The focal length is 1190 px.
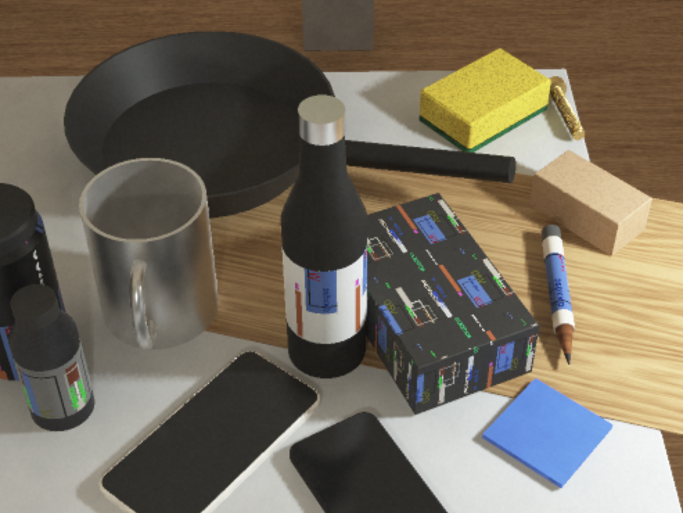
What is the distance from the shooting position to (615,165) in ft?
7.703

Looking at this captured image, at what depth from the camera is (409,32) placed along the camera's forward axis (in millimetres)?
2678

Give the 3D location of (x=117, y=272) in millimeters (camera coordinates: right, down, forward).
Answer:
(-162, 12, 862)

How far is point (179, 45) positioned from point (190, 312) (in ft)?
1.122

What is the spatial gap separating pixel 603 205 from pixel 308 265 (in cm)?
29.2

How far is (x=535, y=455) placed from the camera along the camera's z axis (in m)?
0.837

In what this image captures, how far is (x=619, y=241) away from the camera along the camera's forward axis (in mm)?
980

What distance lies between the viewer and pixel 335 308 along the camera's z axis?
33.09 inches

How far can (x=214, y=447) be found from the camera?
84.1 centimetres

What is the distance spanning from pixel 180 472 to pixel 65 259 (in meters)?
0.247

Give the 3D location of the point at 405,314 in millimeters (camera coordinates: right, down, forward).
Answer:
(47, 42, 867)

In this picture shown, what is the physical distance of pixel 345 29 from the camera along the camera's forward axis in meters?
2.586

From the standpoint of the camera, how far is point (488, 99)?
1.081m

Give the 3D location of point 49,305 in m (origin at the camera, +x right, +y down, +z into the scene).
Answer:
(-0.195, 0.033, 0.795)

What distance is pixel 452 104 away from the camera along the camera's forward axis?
1075 millimetres
